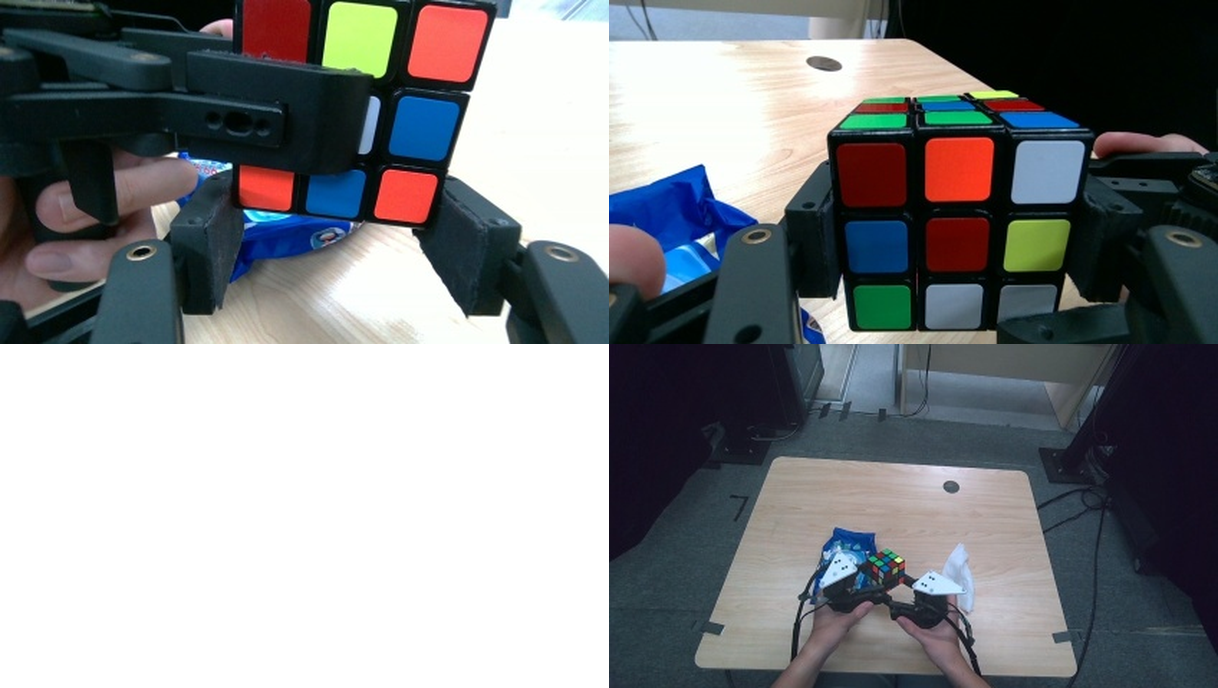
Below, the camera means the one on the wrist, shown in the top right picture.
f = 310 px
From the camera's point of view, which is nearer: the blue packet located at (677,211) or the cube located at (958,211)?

cube

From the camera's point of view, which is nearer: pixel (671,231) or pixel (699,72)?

pixel (671,231)

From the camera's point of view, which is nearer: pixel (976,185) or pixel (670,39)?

pixel (976,185)

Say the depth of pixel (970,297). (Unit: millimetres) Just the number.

81

